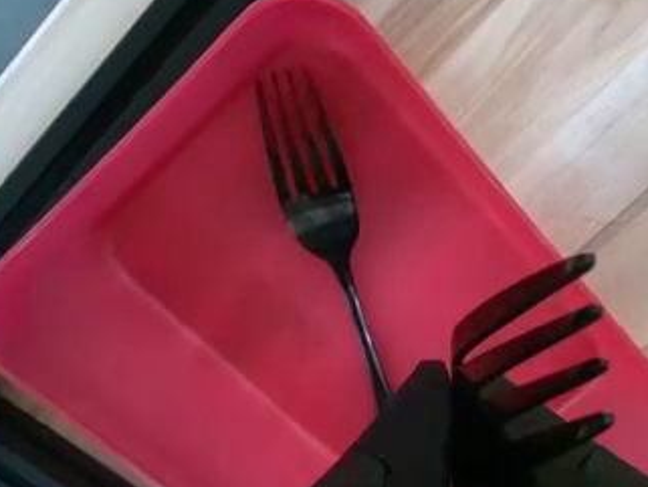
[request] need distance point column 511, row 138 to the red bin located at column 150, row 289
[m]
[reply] 0.135 meters.
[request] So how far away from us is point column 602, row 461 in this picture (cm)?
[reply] 6.6 centimeters.
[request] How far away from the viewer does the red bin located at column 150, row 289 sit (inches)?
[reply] 9.3 inches.
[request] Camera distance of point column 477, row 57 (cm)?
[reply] 20.9 centimeters.
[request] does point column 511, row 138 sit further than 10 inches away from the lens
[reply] No.
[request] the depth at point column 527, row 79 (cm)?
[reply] 21.0 centimeters.
